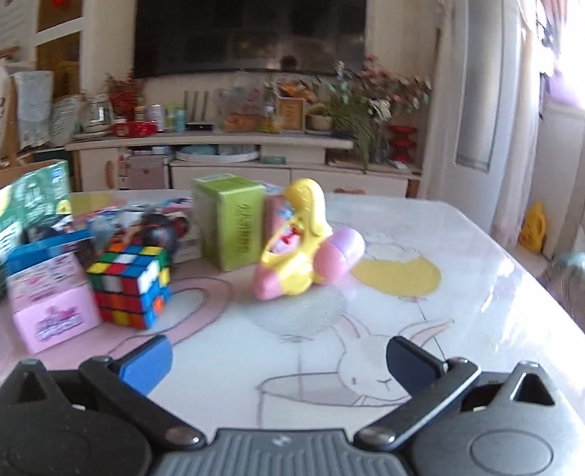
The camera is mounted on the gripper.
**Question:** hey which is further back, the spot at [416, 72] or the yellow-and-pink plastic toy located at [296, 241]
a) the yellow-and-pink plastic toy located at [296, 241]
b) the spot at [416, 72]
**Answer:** b

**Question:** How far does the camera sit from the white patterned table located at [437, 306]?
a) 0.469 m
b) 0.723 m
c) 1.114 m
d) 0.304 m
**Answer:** d

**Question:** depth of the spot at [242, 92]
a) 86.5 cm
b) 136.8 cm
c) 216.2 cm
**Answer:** b

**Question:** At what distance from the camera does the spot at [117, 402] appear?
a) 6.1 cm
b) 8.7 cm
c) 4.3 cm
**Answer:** a

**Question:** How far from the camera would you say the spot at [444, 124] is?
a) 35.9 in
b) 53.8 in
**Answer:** b

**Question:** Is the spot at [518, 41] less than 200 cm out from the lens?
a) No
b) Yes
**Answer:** b

